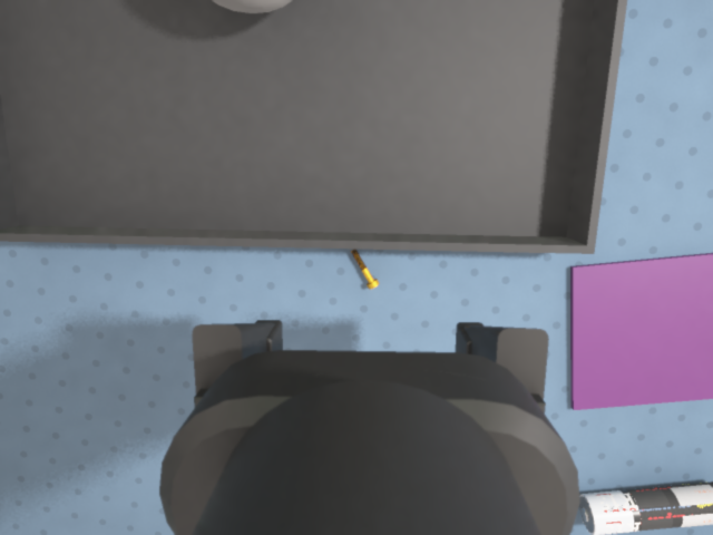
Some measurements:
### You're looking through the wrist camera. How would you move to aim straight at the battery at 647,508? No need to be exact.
Move 0.13 metres to the right and 0.10 metres down to align with the battery at 647,508.

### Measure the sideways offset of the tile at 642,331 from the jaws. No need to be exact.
Just about 0.13 metres to the right.

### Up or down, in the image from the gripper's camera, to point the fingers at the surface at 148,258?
Nudge it up.

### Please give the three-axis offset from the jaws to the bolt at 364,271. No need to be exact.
Should be 0.00 metres to the left, 0.02 metres up and 0.05 metres forward.

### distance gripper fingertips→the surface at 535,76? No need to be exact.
I estimate 0.13 metres.

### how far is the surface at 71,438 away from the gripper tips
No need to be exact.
0.18 metres from the fingertips.

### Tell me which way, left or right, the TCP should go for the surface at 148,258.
Left for the surface at 148,258.

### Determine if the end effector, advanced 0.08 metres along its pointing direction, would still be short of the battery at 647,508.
No.

